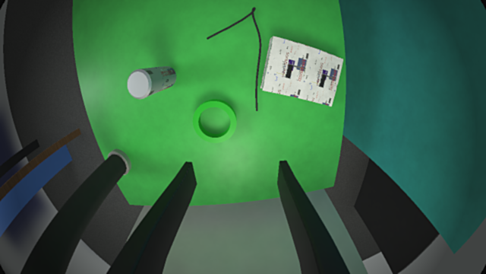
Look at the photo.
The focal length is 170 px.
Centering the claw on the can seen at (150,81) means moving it 0.15 m left and 0.06 m up.
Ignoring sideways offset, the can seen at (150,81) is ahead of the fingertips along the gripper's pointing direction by 0.16 m.
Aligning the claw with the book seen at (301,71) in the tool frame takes 0.13 m right and 0.06 m up.
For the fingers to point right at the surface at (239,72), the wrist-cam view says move up.
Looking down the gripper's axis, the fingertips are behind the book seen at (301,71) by 0.26 m.
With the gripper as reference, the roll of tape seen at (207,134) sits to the left.
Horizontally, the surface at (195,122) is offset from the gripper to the left.
